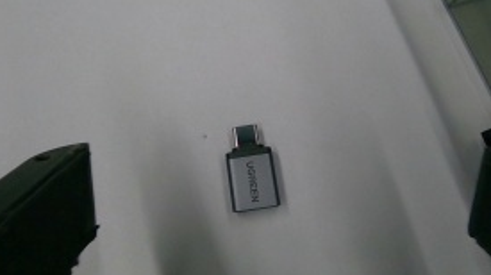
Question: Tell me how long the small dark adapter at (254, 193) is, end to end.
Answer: 2.6 centimetres end to end.

